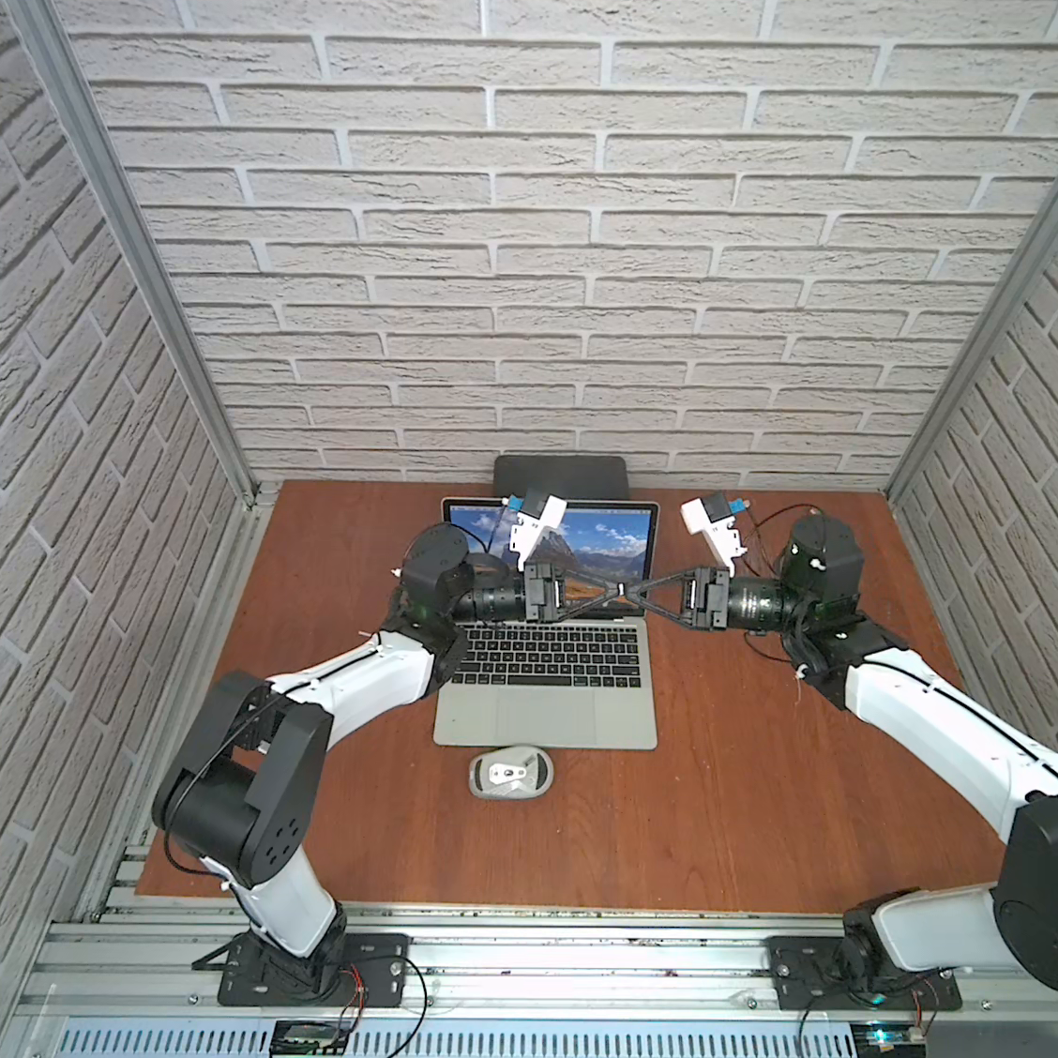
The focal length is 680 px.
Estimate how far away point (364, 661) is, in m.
0.599
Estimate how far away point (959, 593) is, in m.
1.090
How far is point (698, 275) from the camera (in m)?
0.956
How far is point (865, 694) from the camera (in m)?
0.590
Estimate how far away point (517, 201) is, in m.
0.876
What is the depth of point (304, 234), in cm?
91.3
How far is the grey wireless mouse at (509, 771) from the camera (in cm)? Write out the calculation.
Real size ≈ 11.3 cm
Edges: (465, 771), (553, 771)
Apparent size = 553 − 465 = 88 px
Distance from the camera = focal length × real size / apparent size = 680 × 11.3 / 88 = 87.3 cm
